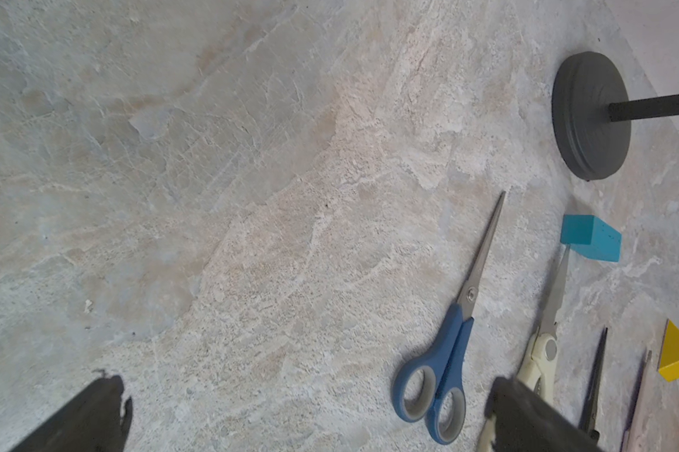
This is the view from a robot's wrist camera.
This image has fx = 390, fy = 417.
lateral offset of the teal block seen at (588, 234) from the gripper fingers? Measure in millimetres.
right 231
How far to the left or right of where the gripper is pointing is the broad bright blade seen at (553, 305)? Measure in millimetres.
right 199
In this picture, the dark blue scissors seen at (439, 363) are left of the gripper or right?
right
